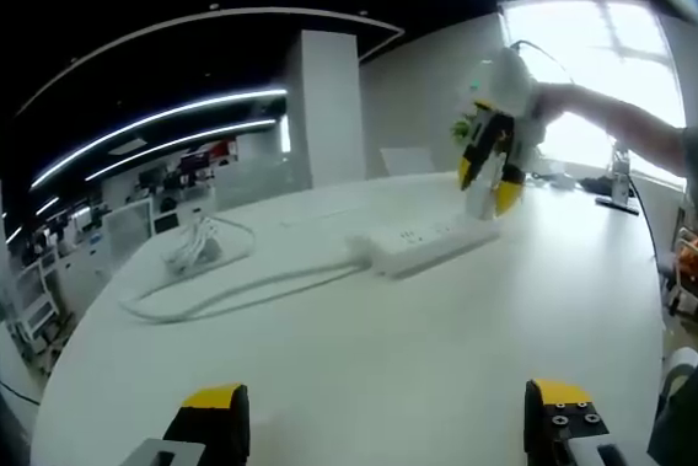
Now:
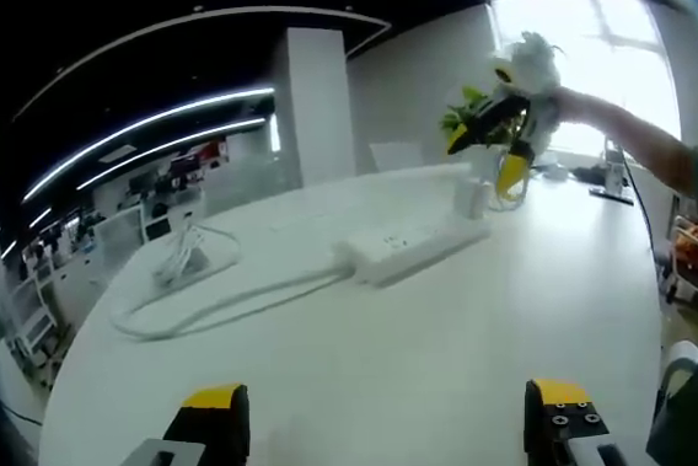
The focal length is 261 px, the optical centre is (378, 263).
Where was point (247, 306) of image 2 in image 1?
[261, 295]
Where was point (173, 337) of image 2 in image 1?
[185, 321]
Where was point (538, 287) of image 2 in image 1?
[545, 285]
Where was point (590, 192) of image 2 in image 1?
[596, 201]
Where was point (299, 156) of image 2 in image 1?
[309, 158]
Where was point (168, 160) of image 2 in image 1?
[178, 156]
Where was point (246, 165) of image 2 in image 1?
[255, 165]
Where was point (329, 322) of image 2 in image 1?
[344, 311]
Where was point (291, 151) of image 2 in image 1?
[301, 153]
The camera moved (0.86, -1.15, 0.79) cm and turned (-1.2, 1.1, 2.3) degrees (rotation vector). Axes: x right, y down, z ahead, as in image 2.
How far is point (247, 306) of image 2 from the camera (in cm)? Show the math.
Match in image 1: (261, 295)
Lens distortion: too large to triangulate
Depth by eye ~ 23.3 cm
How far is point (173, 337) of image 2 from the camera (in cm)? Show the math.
Match in image 1: (185, 321)
Lens distortion: too large to triangulate
Depth by eye ~ 19.0 cm
